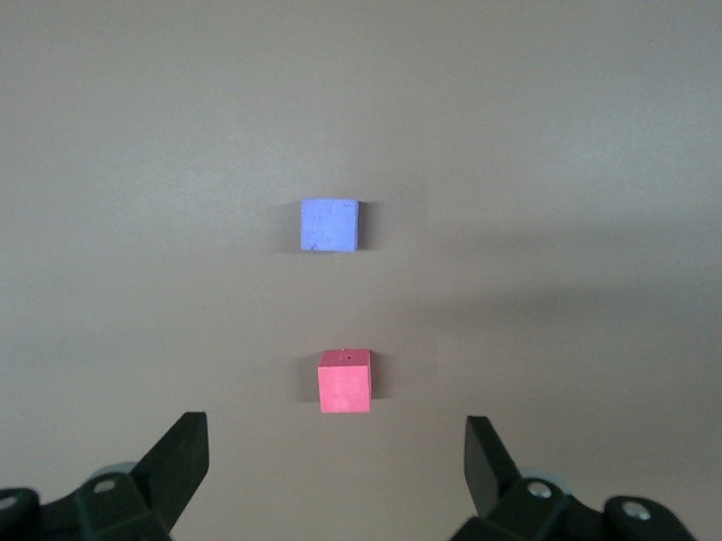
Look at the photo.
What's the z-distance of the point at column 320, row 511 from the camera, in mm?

616 millimetres

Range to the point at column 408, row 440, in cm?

59.3 centimetres

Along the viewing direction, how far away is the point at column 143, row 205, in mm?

559 millimetres

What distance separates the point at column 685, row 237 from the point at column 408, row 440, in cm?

43.6 centimetres

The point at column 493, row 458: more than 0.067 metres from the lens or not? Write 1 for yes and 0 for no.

1

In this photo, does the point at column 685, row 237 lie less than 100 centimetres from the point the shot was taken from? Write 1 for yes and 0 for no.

1

